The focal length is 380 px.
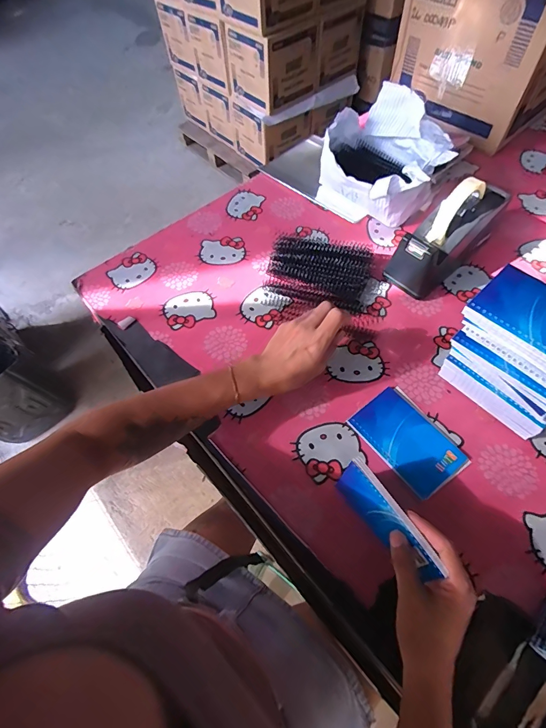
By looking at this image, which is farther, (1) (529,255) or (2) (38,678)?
(1) (529,255)

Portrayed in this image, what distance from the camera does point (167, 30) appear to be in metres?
2.197

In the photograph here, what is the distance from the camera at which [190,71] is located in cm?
227.7

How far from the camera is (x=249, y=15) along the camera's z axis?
1655mm

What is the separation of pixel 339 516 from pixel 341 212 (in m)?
0.618

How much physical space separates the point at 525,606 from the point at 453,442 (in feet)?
0.587

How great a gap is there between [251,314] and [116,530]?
109.5 centimetres

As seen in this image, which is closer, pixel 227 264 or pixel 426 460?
pixel 426 460

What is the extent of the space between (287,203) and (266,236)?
0.334ft

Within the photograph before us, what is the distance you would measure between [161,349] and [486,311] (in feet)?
1.436

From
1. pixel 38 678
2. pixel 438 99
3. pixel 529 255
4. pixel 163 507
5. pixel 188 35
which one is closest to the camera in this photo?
pixel 38 678

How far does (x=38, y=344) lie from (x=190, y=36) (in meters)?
1.848

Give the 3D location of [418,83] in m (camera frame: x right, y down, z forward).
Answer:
(0.320, -0.614, 0.826)

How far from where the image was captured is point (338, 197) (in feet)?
2.564

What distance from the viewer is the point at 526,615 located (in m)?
0.388

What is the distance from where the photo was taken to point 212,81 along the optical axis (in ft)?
6.961

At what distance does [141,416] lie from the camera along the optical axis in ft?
1.315

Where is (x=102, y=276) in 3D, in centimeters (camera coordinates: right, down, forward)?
(-29.8, -15.3, 66.0)

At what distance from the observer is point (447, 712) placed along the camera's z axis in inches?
12.40

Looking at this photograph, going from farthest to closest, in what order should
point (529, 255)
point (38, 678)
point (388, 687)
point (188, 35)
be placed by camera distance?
point (188, 35)
point (529, 255)
point (388, 687)
point (38, 678)

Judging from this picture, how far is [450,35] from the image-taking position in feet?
2.415

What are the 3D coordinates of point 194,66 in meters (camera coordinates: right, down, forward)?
(-0.457, -1.722, 2.183)

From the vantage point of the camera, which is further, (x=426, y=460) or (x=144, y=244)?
(x=144, y=244)
